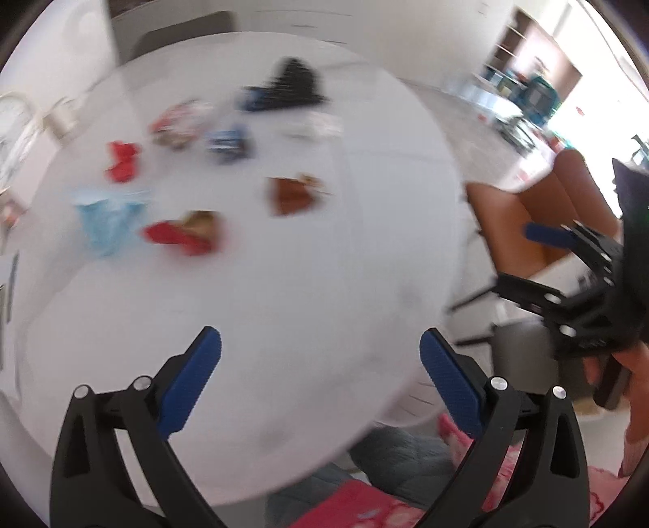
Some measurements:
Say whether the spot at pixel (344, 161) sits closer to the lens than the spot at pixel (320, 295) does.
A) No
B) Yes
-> A)
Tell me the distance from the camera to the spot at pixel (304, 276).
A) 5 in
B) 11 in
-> B)
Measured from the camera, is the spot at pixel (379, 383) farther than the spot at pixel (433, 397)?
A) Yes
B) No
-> B)
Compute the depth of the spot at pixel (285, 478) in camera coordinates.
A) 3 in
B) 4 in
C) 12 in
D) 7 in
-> D)
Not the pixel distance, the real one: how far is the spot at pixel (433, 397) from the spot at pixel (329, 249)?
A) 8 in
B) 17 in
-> B)
